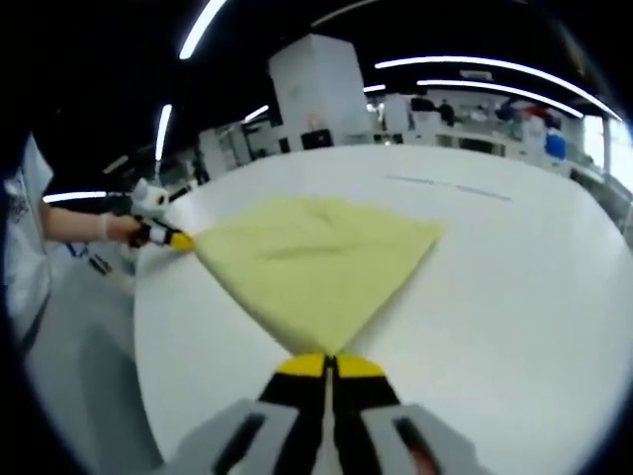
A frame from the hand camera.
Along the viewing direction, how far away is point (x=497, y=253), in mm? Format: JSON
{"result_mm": 174}
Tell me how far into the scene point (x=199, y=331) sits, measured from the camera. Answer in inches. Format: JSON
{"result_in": 6.8}
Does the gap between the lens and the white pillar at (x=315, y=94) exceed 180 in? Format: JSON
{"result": false}
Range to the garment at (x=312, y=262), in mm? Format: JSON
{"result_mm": 206}
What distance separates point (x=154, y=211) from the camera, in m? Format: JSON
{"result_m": 0.327}
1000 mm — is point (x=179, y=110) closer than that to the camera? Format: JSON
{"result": false}
